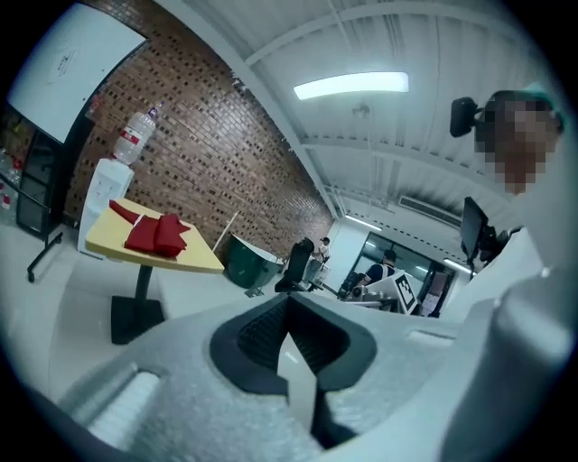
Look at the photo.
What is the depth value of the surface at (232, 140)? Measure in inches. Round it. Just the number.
60
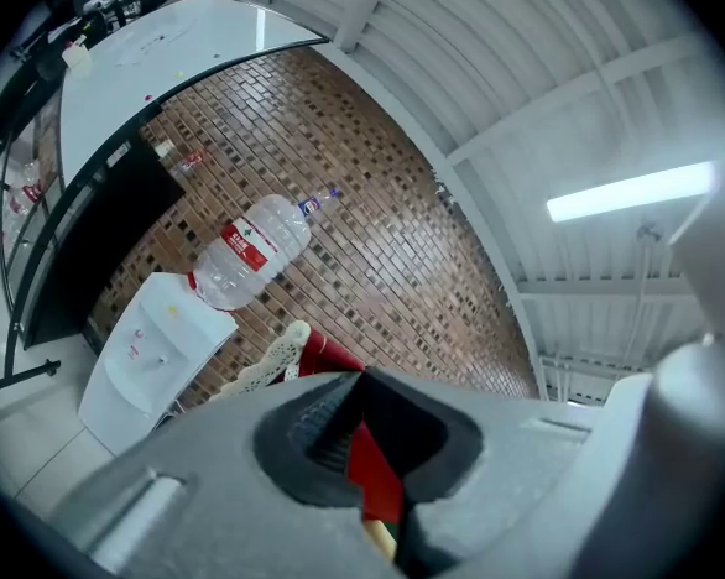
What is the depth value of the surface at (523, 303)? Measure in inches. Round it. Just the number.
83
